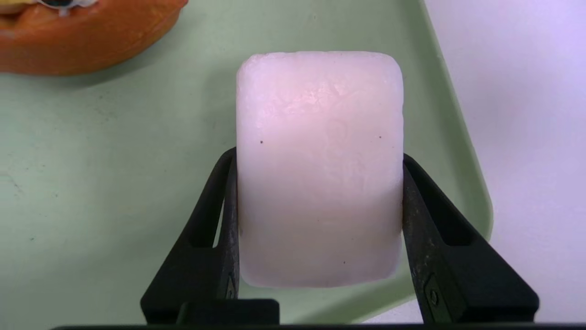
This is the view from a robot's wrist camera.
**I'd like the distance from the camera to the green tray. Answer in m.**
0.146 meters

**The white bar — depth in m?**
0.108 meters

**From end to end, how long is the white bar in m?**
0.089 meters

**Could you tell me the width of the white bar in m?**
0.063 meters

